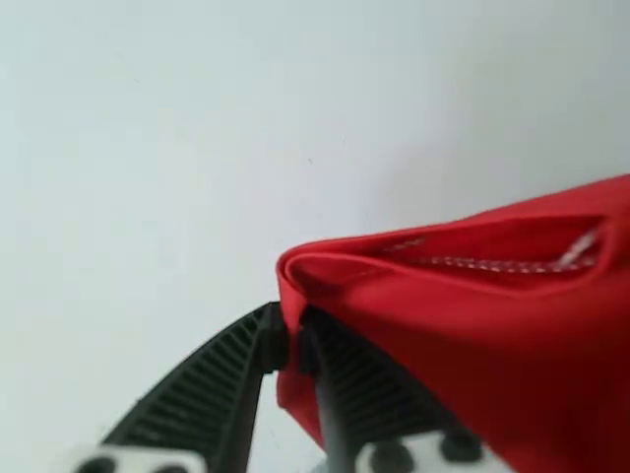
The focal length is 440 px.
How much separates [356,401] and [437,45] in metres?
0.197

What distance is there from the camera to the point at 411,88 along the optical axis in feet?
0.769

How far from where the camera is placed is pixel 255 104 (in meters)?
0.236

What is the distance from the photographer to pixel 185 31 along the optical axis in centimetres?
23.1

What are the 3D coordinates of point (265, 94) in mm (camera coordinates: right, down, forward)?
(-25, -76, 235)

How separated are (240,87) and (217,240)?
8.7 centimetres

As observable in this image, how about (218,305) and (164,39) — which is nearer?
(164,39)

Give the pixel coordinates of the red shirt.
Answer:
(472, 326)

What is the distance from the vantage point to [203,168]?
245mm

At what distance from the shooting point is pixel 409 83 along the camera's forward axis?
0.233 meters

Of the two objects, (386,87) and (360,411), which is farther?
(386,87)

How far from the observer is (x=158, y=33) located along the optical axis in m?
0.232

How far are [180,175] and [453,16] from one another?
0.164 m

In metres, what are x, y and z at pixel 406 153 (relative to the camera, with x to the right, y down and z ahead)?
(0.051, -0.047, 0.245)

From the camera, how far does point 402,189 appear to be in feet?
0.819

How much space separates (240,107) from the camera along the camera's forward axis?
0.237 m

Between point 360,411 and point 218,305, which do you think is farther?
point 218,305

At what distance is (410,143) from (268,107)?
0.080 metres
